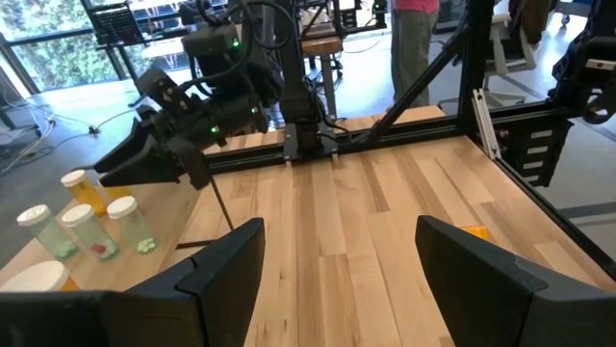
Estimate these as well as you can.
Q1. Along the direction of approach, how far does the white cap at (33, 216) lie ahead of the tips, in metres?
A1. 0.185

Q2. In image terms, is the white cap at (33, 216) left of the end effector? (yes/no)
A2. yes

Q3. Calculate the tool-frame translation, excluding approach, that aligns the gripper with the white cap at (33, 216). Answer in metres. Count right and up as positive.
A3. [-0.296, -0.091]

